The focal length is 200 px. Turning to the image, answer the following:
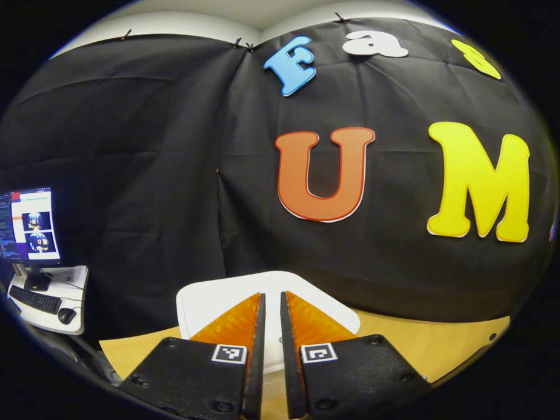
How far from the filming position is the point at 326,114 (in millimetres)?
483

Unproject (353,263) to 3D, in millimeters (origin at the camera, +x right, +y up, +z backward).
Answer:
(194, -161, -470)

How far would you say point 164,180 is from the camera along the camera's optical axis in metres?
0.63

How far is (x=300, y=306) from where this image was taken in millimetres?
121

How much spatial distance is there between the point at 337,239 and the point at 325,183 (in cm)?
17.1

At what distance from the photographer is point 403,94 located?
337 millimetres

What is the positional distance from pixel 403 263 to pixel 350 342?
429 mm

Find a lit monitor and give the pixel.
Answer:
(24, 225)

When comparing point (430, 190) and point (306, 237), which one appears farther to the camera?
point (306, 237)

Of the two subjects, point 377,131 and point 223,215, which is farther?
point 223,215

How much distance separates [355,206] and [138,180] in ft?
2.41

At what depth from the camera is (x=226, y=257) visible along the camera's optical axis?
0.73 m

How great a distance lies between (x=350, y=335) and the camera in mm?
79

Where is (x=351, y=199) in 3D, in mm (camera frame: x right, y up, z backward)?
(180, 30, -463)

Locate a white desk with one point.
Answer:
[71,277]

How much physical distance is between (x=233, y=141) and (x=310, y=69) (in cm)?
41.8

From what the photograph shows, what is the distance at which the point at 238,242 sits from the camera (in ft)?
2.36

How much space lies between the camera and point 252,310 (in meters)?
0.12

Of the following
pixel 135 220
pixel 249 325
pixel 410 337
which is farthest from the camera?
pixel 135 220
